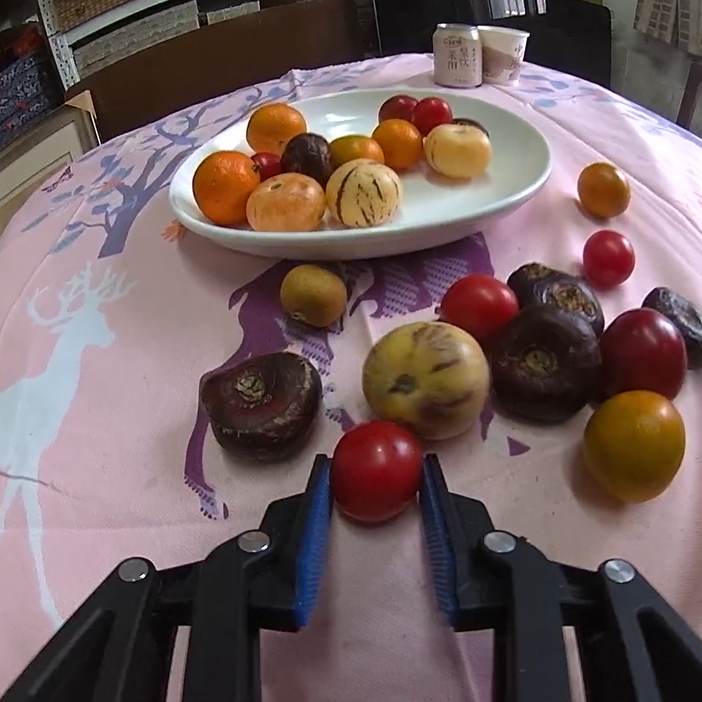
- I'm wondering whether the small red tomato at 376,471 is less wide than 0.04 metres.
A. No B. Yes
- B. Yes
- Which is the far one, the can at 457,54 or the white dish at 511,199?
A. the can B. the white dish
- A. the can
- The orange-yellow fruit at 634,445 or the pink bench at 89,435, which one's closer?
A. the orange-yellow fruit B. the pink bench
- A. the orange-yellow fruit
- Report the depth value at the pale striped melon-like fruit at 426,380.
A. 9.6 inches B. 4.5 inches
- B. 4.5 inches
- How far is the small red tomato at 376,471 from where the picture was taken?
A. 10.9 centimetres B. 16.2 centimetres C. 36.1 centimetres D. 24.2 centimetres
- A. 10.9 centimetres
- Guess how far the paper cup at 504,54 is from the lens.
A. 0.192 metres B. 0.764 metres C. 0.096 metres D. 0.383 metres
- D. 0.383 metres
